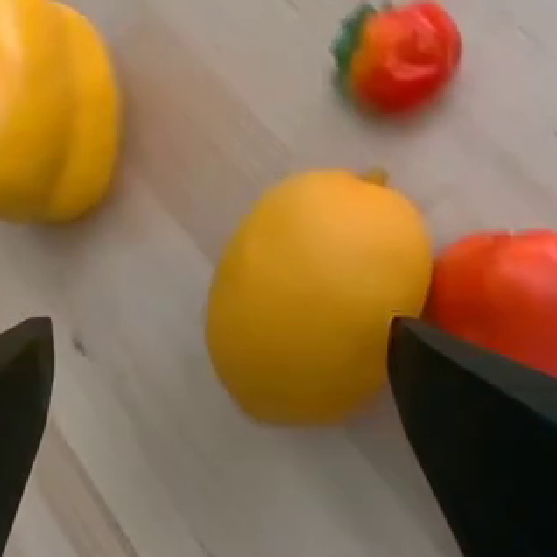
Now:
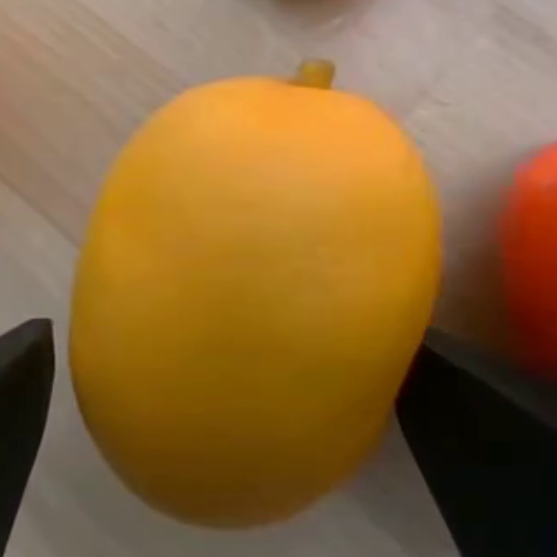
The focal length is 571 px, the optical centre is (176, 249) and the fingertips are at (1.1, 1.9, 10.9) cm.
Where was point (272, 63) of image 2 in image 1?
[353, 157]
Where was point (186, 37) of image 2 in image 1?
[302, 131]
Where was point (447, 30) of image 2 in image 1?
[466, 160]
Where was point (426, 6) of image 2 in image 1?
[456, 145]
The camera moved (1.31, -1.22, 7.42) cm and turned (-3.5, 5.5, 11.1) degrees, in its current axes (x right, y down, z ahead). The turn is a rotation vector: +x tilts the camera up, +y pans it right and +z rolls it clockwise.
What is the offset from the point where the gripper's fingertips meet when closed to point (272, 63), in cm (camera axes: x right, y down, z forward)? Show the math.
Match in image 1: (353, 157)
Lens distortion: small
With the camera's turn undone = (353, 157) rotated by (3.5, -5.5, -11.1) degrees = (273, 97)
Parallax in y = 97 - 63 = 34 px
Pixels from centre = 97 - 249 = -152 px
Depth = (focal length * move down - pixels from centre * move ahead) / parallax = (571 * (-1.22) - (-152) * 7.42) / 34 = (-696.62 - (-1127.84)) / 34 = 431.22 / 34 = 12.7 cm
Right of the camera = (x - centre x) * depth / focal length = (272 - 176) * 12.7 / 571 = 2.1 cm
Down from the camera = (y - centre y) * depth / focal length = (63 - 249) * 12.7 / 571 = -4.1 cm
Offset = (right, down, depth) - fingertips = (2.1, -4.1, 12.7) - (1.1, 1.9, 10.9) = (1.0, -6.0, 1.8) cm
Between the fingers? no
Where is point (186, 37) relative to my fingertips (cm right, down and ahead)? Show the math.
Match in image 1: (302, 131)
Lens distortion: small
With the camera's turn undone = (302, 131) rotated by (3.5, -5.5, -11.1) degrees = (219, 79)
Parallax in y = 79 - 37 = 42 px
Pixels from centre = 79 - 249 = -170 px
Depth = (focal length * move down - pixels from centre * move ahead) / parallax = (571 * (-1.22) - (-170) * 7.42) / 42 = (-696.62 - (-1261.4)) / 42 = 564.78 / 42 = 13.4 cm
Right of the camera = (x - centre x) * depth / focal length = (186 - 176) * 13.4 / 571 = 0.2 cm
Down from the camera = (y - centre y) * depth / focal length = (37 - 249) * 13.4 / 571 = -5.0 cm
Offset = (right, down, depth) - fingertips = (0.2, -5.0, 13.4) - (1.1, 1.9, 10.9) = (-0.9, -6.9, 2.5) cm
Between the fingers? no
